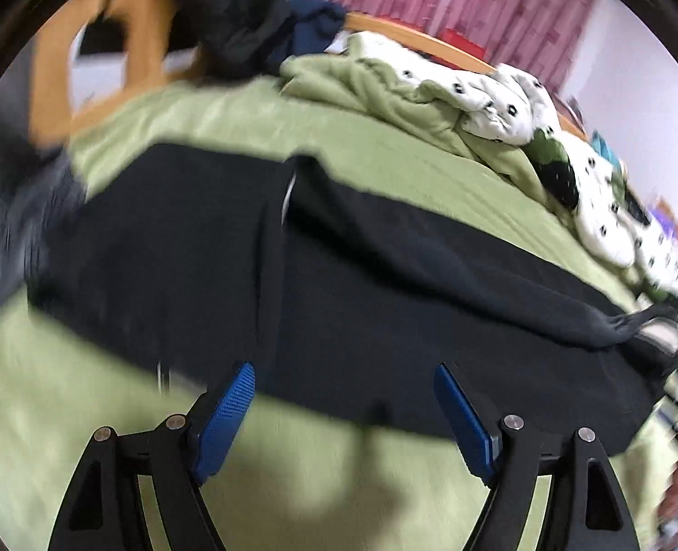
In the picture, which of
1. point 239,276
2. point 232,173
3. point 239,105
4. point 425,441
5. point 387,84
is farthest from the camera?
point 387,84

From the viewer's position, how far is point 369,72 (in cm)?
49.3

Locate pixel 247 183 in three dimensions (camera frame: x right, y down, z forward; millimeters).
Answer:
(-91, -92, 261)

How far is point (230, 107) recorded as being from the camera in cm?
42.5

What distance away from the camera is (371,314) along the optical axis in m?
0.206

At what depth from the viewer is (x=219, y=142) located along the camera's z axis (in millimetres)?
330

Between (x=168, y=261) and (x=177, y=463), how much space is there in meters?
0.160

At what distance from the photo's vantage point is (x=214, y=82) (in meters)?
0.525

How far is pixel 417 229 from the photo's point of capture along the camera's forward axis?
0.947ft

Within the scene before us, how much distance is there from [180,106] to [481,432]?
59.5cm

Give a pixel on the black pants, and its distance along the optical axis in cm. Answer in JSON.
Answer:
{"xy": [372, 294], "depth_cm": 21.9}

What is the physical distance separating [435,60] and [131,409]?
3.268 ft

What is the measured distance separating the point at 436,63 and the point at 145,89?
30.95 inches

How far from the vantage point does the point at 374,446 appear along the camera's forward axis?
0.145 m

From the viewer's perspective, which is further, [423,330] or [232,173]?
[232,173]

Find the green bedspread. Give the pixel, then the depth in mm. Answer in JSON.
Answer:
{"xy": [304, 476], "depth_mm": 124}

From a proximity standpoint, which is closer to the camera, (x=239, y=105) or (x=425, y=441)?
(x=425, y=441)

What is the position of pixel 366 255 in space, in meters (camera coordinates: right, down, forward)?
(0.023, -0.016, 0.229)

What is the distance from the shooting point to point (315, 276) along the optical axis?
0.707 ft
